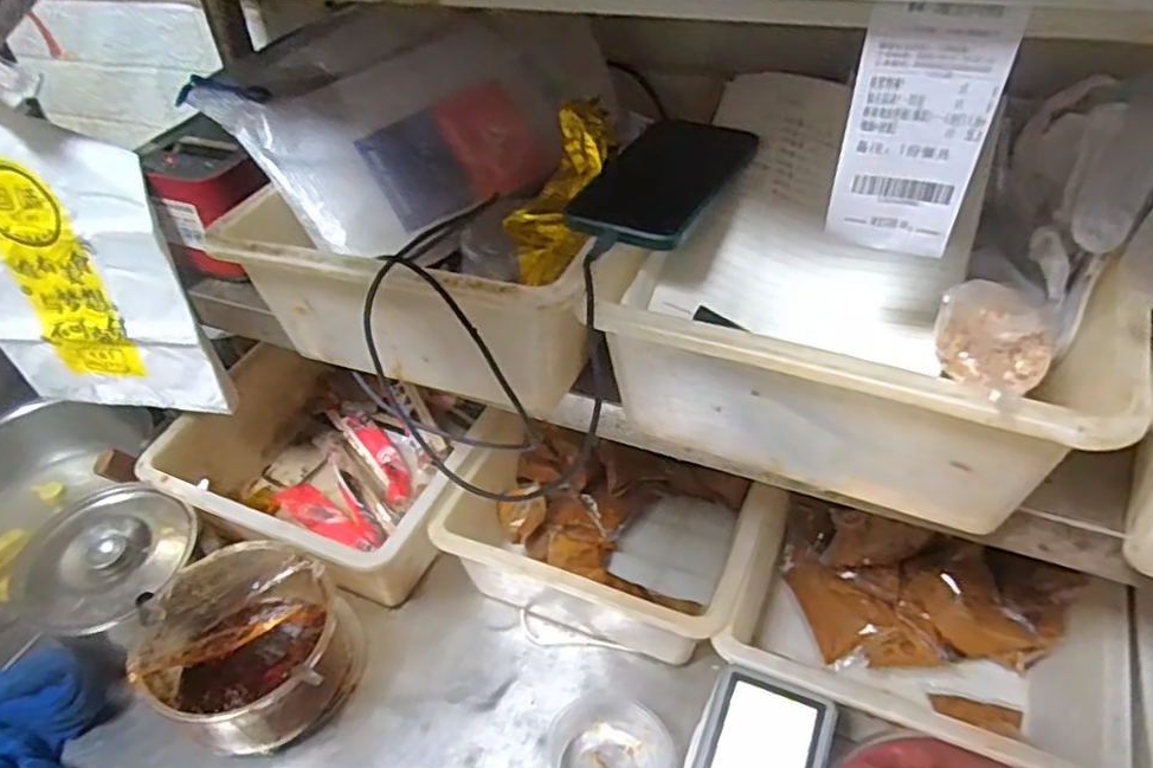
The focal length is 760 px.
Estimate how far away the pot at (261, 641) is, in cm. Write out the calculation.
Endpoints: (128, 650), (364, 648)
True size ≈ 21.7 cm
Size in the image = √((364 - 128)² + (650 - 648)²) = 236 px
Distance from the camera = focal length · true size / size in the image = 760 · 21.7 / 236 = 69.9 cm
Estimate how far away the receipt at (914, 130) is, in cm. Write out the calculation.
Endpoints: (951, 3), (890, 252)
True size ≈ 11.3 cm
Size in the image = √((951 - 890)² + (252 - 3)²) = 256 px
Distance from the camera = focal length · true size / size in the image = 760 · 11.3 / 256 = 33.5 cm
